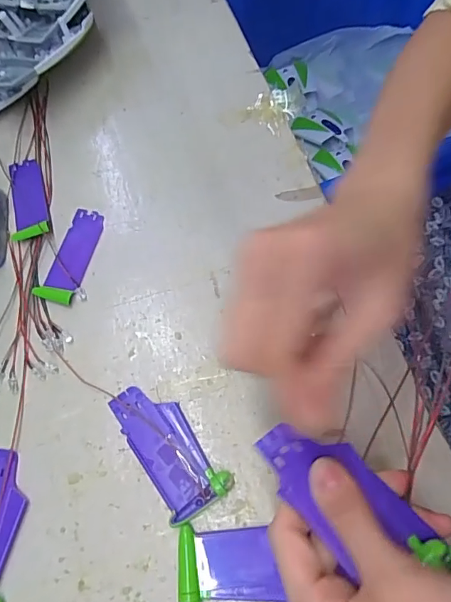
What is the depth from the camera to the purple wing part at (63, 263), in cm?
35.0
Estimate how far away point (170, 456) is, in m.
0.285
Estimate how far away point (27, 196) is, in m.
0.369
